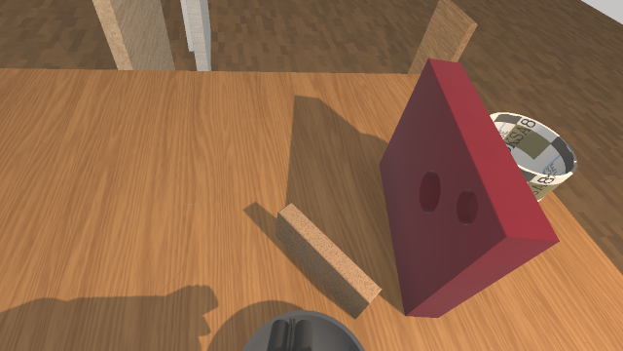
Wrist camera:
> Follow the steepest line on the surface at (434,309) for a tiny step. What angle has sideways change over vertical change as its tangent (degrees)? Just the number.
0
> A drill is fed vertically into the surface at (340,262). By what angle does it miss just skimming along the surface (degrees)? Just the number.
89
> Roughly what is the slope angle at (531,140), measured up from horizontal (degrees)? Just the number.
90
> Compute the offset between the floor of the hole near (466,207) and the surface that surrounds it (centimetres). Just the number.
0.8
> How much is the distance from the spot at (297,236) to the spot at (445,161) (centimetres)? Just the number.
11.8
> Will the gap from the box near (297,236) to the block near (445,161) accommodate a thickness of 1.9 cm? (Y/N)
Y
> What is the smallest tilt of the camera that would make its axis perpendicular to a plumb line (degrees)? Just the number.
49
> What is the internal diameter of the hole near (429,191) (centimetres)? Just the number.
3.1
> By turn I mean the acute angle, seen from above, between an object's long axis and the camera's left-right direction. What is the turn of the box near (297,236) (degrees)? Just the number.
45
